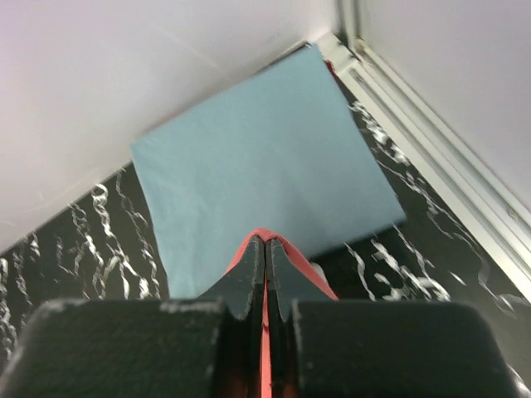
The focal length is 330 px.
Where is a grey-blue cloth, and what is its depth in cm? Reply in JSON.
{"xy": [271, 153], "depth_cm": 35.5}
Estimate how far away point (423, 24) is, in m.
0.326
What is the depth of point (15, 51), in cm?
30.0
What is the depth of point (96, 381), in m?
0.030
